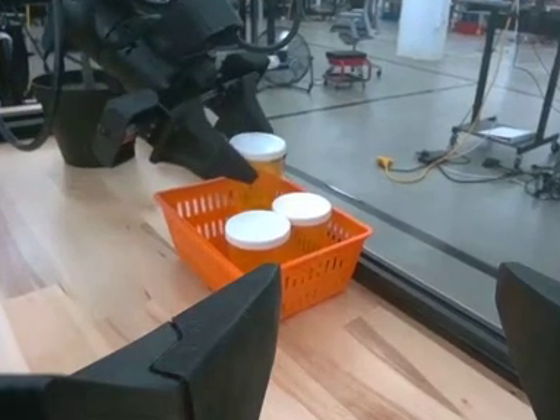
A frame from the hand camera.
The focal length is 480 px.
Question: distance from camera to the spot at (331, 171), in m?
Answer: It's roughly 2.807 m from the lens.

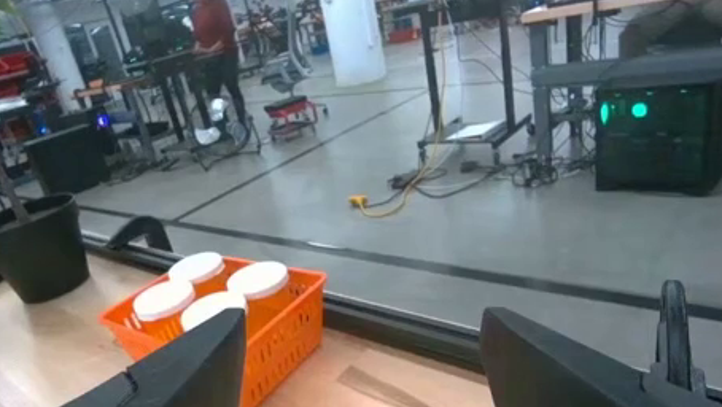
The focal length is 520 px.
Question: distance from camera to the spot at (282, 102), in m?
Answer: It's roughly 4.793 m from the lens.

